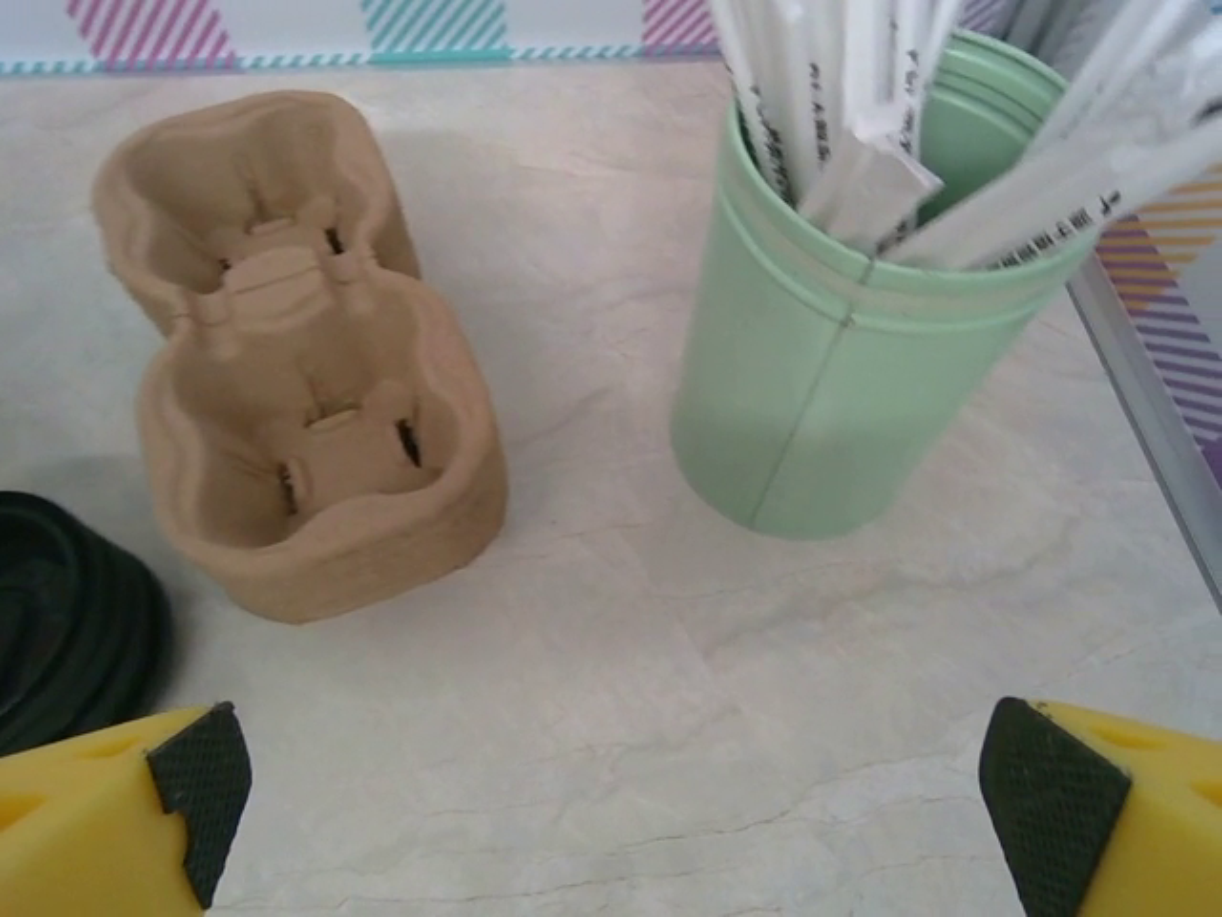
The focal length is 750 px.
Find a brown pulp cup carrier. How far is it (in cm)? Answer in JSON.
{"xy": [308, 383], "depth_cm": 27.1}
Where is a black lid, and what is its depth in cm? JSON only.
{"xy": [58, 612], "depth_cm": 24.2}
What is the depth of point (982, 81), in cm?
23.2
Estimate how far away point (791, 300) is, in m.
0.203
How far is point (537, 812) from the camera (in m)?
0.259
